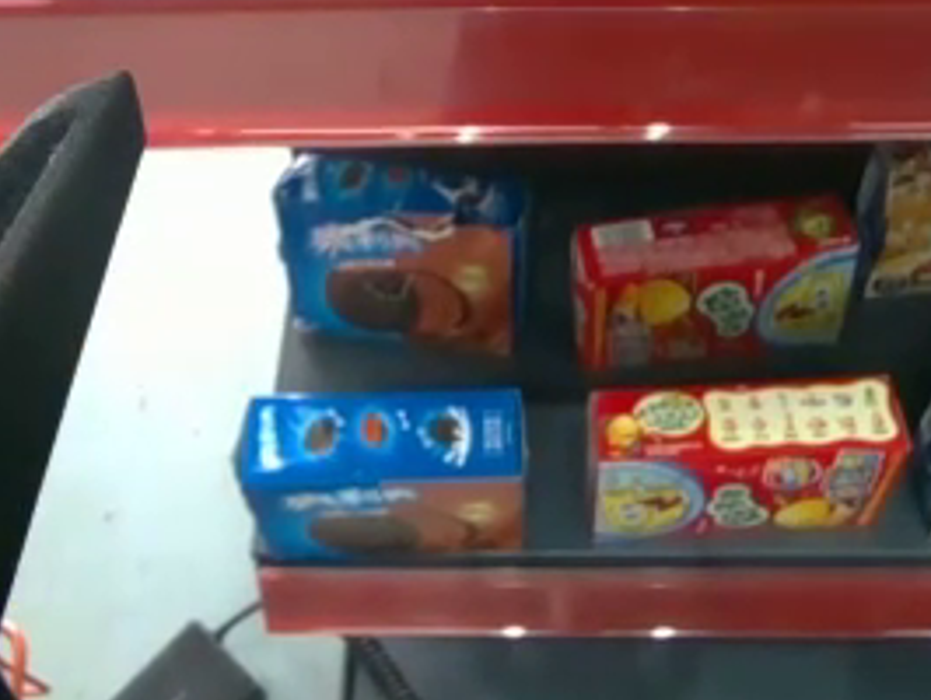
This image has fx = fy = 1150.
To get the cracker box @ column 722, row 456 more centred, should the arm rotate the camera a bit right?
yes
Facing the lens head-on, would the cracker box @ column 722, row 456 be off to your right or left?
left
